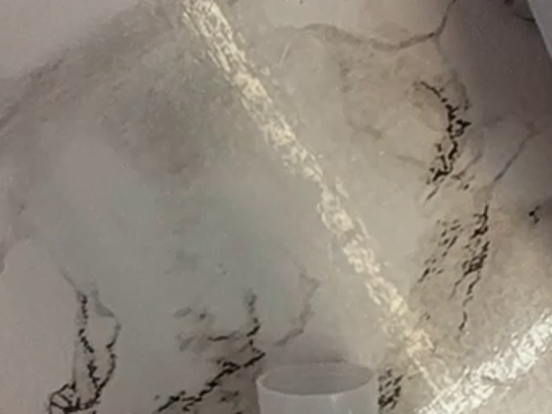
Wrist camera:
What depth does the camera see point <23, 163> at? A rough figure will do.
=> 10 centimeters.
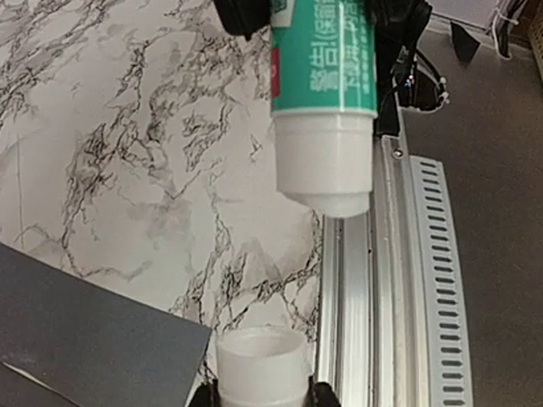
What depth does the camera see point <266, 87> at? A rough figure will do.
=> 46 centimeters.
